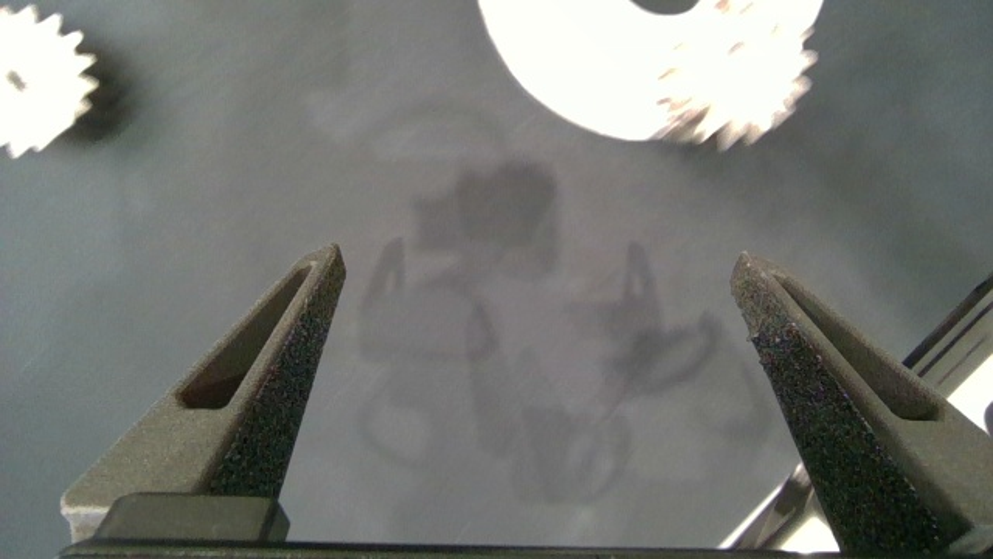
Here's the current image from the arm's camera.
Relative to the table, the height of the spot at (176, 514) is 16.1 centimeters.
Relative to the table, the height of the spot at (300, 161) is 0.0 centimeters.
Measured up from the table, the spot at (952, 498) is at 16.4 centimeters.
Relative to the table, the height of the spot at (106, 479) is 15.5 centimeters.
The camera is 21.8 centimeters above the table.
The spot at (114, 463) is 15.3 centimeters above the table.
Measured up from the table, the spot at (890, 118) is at 0.0 centimeters.
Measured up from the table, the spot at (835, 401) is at 14.3 centimeters.
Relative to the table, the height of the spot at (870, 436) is 15.2 centimeters.
